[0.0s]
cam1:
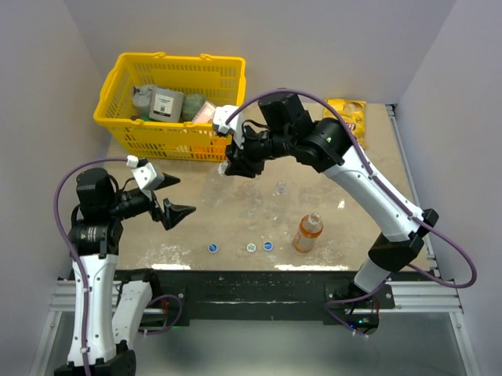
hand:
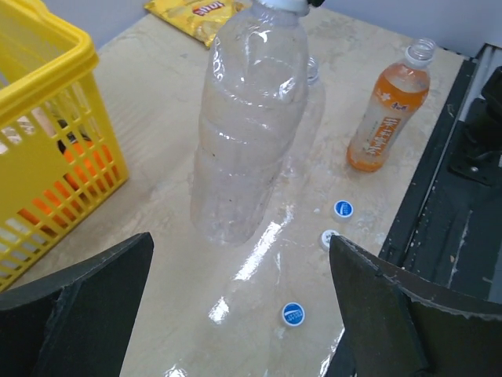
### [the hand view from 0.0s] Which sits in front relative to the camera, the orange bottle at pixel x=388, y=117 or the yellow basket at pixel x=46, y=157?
The yellow basket

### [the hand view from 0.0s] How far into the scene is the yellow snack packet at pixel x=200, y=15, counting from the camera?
27.3 inches

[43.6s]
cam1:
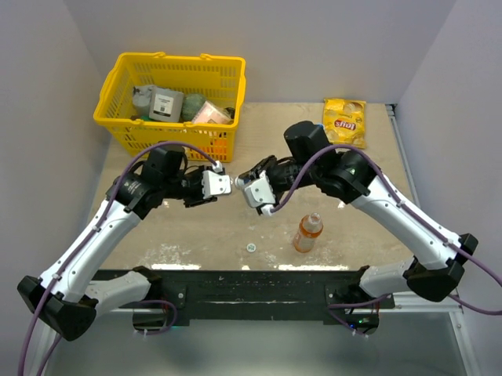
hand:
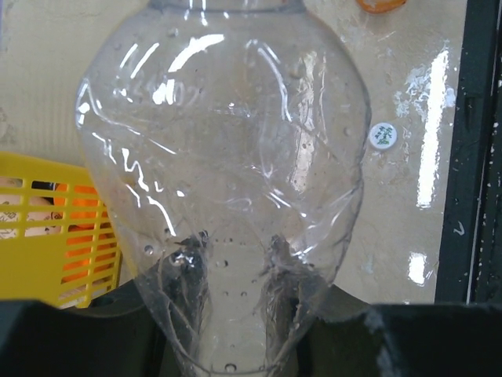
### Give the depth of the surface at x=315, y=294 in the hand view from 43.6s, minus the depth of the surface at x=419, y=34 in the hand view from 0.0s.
-25.6 inches

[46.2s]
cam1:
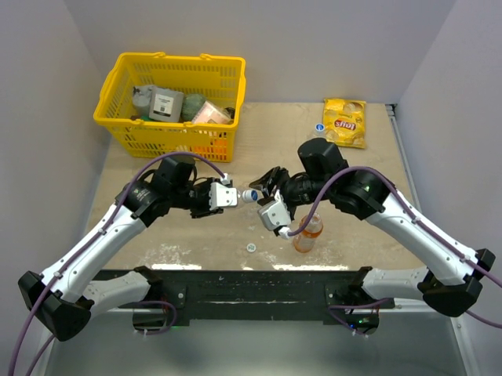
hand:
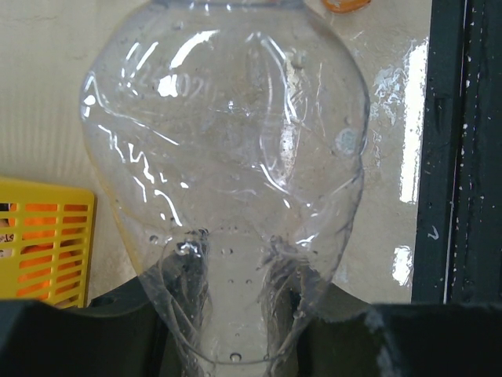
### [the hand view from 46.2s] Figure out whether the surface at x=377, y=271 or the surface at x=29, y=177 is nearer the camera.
The surface at x=377, y=271

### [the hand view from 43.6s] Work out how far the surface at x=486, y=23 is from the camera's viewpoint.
12.2 inches

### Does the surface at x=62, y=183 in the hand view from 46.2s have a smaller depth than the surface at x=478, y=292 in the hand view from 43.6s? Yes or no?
No

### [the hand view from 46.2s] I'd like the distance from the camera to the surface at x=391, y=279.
12.5 inches

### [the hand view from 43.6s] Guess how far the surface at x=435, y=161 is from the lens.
12.7 inches

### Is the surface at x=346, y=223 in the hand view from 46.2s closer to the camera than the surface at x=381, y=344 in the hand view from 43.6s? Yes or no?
No

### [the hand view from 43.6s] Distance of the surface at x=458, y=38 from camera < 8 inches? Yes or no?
No

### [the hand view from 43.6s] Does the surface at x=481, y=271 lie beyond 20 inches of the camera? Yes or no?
No

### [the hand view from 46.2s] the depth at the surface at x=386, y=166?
12.6 inches

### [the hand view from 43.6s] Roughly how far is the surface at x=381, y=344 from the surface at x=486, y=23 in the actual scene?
15.8 inches

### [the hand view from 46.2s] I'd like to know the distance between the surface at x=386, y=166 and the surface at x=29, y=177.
19.2 inches

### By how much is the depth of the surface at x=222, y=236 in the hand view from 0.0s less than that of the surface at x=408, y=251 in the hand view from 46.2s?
2.1 inches

